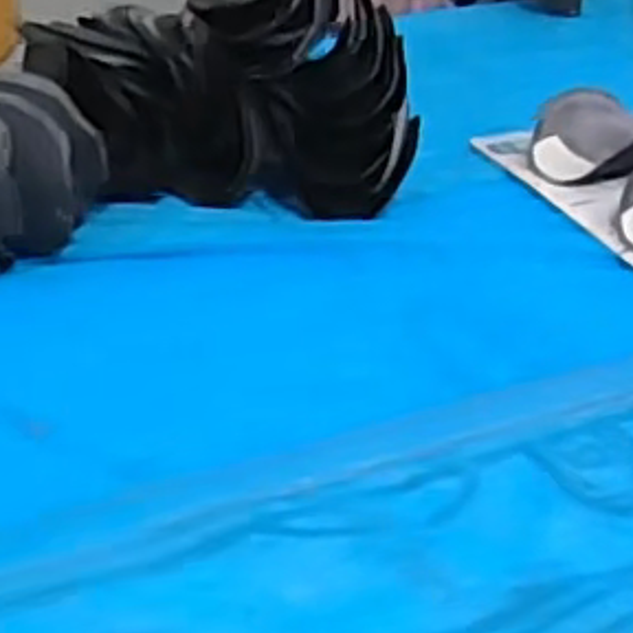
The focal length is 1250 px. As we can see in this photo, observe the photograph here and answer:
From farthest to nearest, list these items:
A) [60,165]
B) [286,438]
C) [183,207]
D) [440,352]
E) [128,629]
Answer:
[183,207] > [60,165] > [440,352] > [286,438] > [128,629]

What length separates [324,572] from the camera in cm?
61.2

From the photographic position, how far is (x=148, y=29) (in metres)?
1.105

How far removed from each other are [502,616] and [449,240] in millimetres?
398

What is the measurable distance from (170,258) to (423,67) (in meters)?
0.560

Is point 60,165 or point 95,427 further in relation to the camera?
point 60,165

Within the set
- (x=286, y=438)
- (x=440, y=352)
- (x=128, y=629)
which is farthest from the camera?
(x=440, y=352)

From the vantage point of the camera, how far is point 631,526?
641 mm

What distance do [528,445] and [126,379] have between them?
24.1 cm

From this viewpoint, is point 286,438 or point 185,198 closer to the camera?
point 286,438

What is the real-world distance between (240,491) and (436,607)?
0.456 feet

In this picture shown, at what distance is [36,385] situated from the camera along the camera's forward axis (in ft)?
2.457

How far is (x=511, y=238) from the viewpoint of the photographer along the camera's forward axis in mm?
933

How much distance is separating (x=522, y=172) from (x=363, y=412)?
1.260 ft

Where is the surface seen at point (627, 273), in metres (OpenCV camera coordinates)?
(0.222, -0.030, 0.877)

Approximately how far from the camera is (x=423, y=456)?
0.697 m

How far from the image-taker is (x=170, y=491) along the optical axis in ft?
2.235

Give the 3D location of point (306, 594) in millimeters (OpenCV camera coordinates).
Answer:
(-4, 131, 603)

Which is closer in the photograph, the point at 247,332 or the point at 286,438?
the point at 286,438

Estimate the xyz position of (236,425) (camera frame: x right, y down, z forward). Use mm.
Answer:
(-45, 62, 728)

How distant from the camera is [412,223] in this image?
0.959m

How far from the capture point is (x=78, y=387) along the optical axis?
750 millimetres

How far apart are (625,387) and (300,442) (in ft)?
0.664
